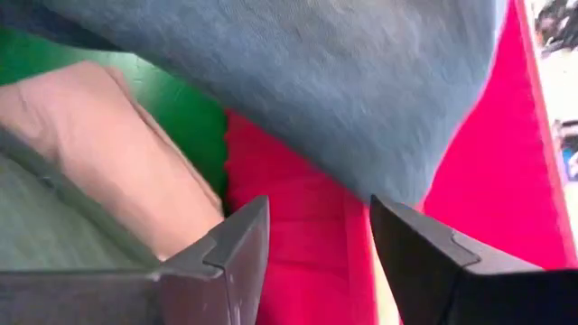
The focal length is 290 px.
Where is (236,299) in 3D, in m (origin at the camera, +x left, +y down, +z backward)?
(0.011, 0.029, -0.063)

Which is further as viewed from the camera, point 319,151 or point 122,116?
point 122,116

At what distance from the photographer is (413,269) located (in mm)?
74

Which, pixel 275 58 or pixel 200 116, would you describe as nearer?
pixel 275 58

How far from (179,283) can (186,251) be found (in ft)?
0.09

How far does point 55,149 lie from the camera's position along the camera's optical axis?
0.555ft

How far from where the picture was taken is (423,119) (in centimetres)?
14.0

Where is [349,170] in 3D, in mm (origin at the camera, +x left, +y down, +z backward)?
(-28, 3, -137)

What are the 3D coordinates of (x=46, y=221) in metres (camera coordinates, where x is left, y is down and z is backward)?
(0.122, 0.029, -0.145)

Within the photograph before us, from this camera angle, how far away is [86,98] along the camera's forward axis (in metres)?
0.18

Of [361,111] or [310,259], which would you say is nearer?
[361,111]

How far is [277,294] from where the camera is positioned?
0.663 ft

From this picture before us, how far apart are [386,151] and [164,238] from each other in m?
0.15

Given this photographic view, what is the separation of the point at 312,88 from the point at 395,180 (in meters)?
0.06

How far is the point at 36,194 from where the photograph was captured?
0.15 m

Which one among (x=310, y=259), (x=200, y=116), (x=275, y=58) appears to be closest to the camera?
(x=275, y=58)

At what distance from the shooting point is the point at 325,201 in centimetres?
17.9

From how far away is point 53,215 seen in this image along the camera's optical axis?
14.9 centimetres

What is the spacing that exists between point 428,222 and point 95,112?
19.6 cm

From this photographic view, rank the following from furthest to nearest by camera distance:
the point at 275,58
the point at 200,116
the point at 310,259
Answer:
the point at 200,116
the point at 310,259
the point at 275,58

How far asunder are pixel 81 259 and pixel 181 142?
4.83 inches

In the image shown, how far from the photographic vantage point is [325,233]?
17.7 cm

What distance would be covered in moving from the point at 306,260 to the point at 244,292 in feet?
0.40
